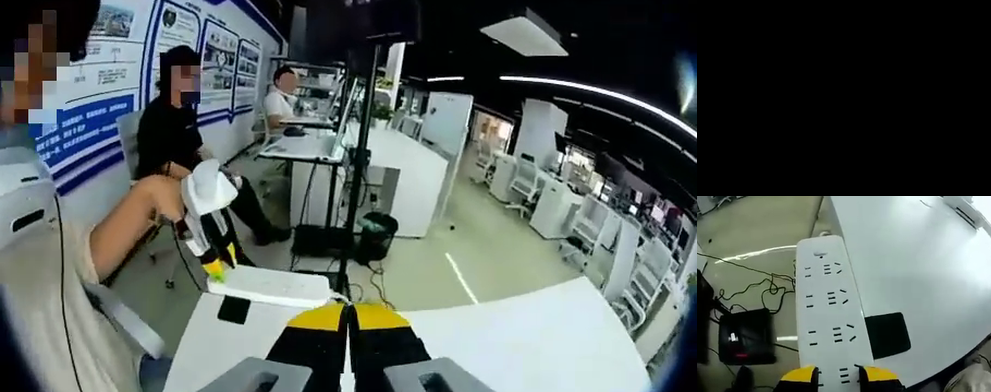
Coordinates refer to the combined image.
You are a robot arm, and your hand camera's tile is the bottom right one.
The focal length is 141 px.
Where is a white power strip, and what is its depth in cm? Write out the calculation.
Location: (830, 318)
Opposite edges: (796, 329), (863, 314)
Span in pixels = sqrt((863 - 796)**2 + (329 - 314)**2) = 69 px
Actual span ~ 7.2 cm
Distance = focal length * actual span / span in pixels = 141 * 7.2 / 69 = 14.7 cm
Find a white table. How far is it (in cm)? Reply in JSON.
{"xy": [927, 256], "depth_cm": 23.3}
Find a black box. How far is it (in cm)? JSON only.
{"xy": [746, 337], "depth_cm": 77.2}
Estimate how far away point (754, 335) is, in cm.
79.2
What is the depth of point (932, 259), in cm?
23.3
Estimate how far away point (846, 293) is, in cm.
15.8
